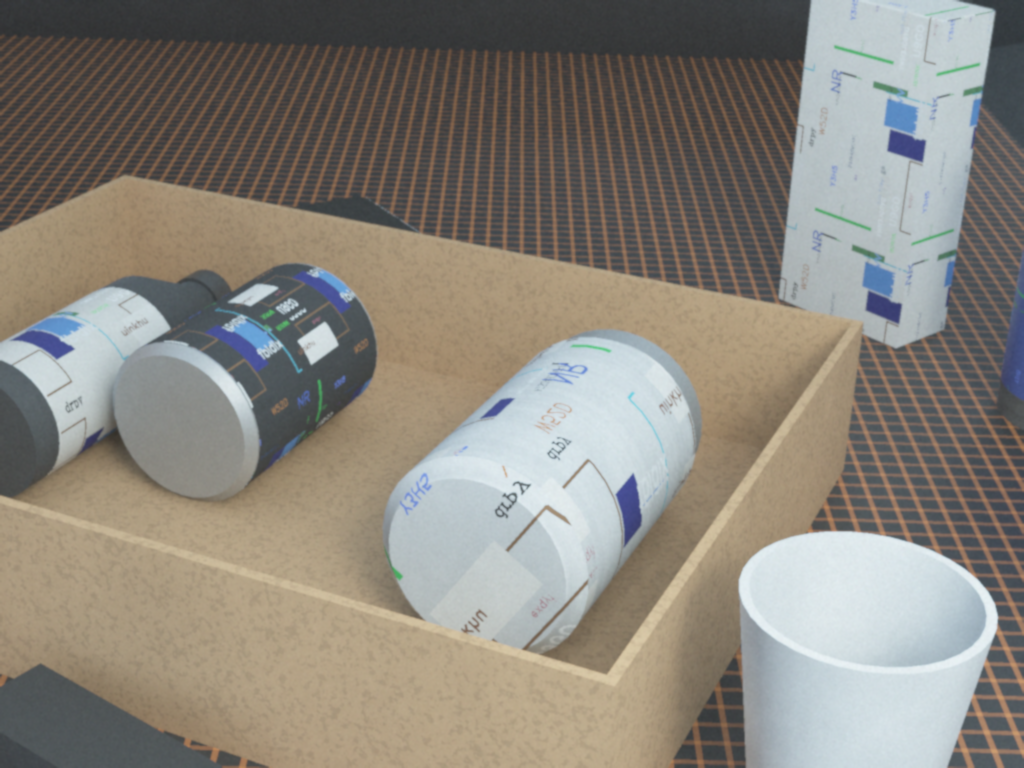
Depth comparison of point (477, 739) and the can @ (244, 381): the farther is the can @ (244, 381).
Depth comparison of the bottle @ (82, 369) and the jar @ (544, 490): the farther is the bottle.
Depth comparison of point (722, 692) and the box @ (883, 161): the farther is the box @ (883, 161).
